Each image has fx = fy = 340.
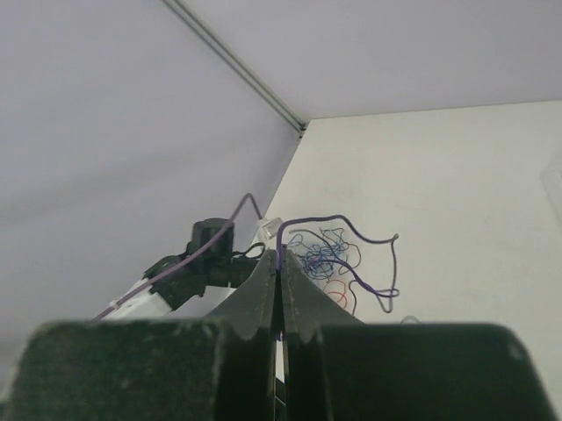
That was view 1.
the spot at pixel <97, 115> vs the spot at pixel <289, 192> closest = the spot at pixel <97, 115>
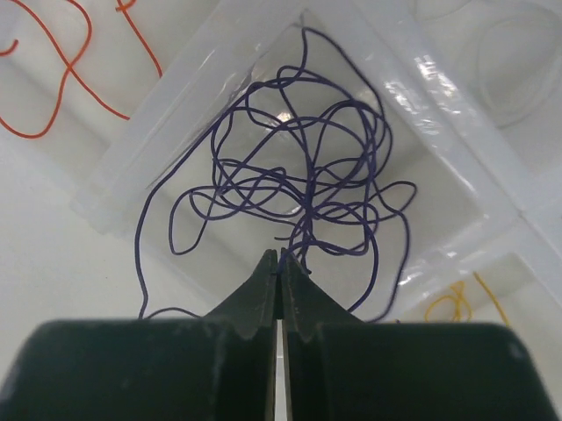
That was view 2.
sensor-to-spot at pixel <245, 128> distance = 20.0cm
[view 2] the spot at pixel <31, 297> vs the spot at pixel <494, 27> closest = the spot at pixel <494, 27>
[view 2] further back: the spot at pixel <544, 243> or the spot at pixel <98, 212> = the spot at pixel <98, 212>
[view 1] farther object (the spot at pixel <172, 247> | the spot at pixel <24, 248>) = the spot at pixel <172, 247>
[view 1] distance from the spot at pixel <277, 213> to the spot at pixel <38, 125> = 60.1cm
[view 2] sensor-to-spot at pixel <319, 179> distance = 20.9cm
